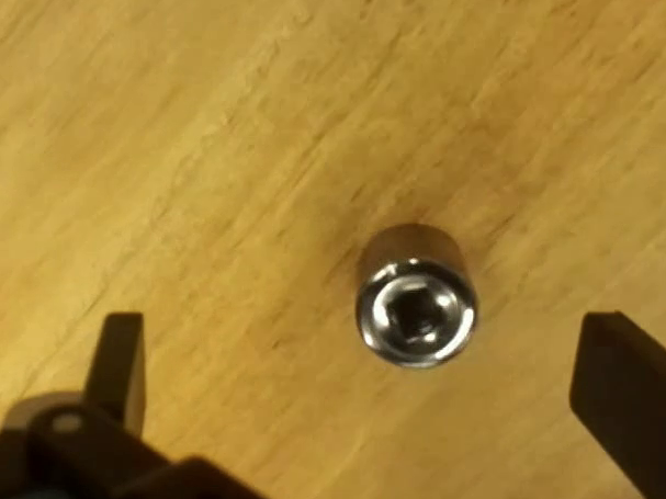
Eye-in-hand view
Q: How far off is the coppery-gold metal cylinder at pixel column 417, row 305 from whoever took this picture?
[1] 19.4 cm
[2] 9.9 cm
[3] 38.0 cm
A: 1
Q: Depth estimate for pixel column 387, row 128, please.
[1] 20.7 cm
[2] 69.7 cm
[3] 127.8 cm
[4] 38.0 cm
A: 1
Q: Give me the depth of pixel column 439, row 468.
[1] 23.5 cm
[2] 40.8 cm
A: 1
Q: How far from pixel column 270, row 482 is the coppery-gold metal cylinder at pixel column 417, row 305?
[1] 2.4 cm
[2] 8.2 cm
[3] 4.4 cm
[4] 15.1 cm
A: 2
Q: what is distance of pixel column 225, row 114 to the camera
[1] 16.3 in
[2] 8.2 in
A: 2
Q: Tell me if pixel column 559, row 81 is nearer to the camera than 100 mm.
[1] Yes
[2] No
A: 2
